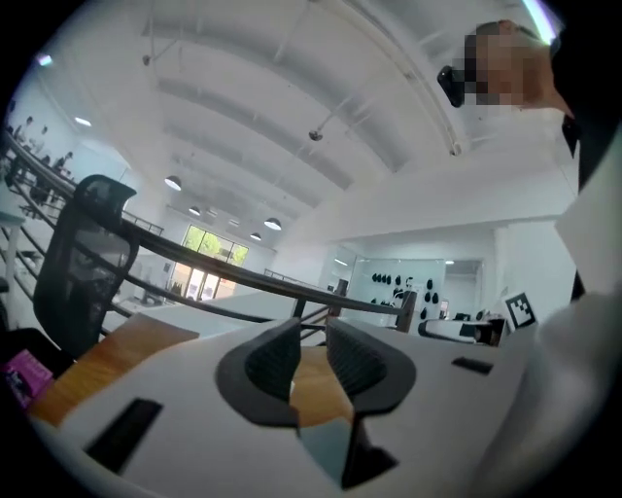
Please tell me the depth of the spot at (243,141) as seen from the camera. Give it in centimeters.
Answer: 293.8 centimeters
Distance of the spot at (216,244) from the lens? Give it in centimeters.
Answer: 545.3 centimeters
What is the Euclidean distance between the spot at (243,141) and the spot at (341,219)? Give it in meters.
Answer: 3.117 meters
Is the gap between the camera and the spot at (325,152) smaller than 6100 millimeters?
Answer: Yes
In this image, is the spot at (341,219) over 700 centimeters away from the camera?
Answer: No
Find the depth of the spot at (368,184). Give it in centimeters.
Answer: 312.7 centimeters
